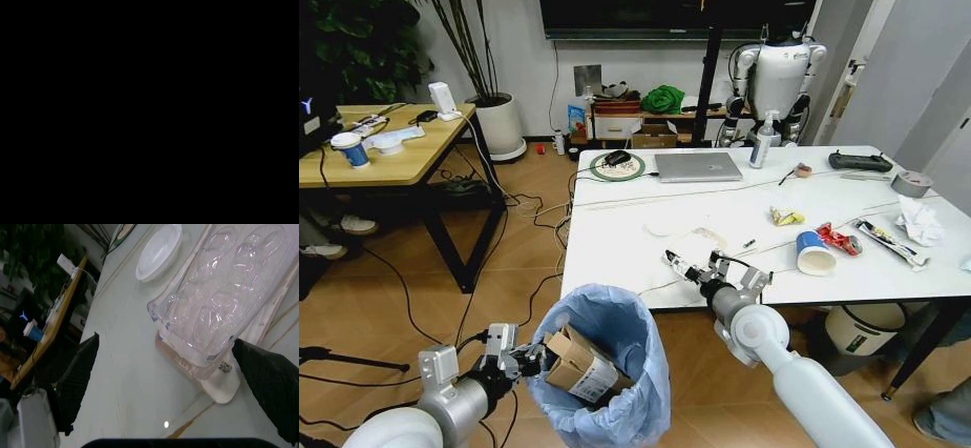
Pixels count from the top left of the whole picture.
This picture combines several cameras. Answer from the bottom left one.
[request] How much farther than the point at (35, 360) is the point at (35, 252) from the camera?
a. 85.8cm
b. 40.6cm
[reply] a
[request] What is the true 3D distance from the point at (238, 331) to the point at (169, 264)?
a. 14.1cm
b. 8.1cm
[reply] a
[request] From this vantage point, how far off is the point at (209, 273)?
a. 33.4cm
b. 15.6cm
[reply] b
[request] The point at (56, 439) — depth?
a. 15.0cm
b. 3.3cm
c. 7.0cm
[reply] c
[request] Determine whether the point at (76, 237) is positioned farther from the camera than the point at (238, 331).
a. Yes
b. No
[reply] a
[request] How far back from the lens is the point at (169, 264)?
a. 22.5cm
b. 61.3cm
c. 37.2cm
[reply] a
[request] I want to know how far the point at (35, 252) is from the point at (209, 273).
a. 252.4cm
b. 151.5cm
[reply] a
